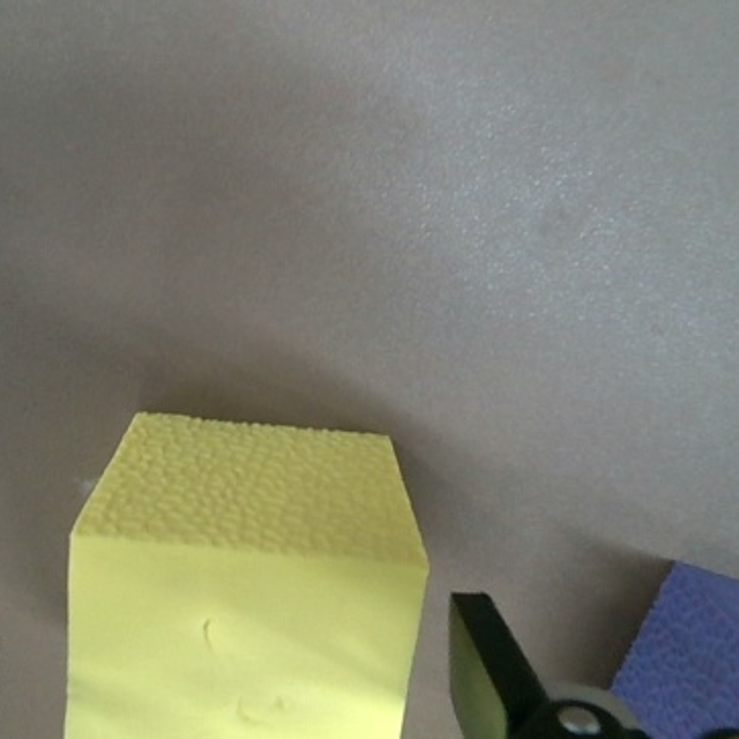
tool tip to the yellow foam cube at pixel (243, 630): 3 centimeters
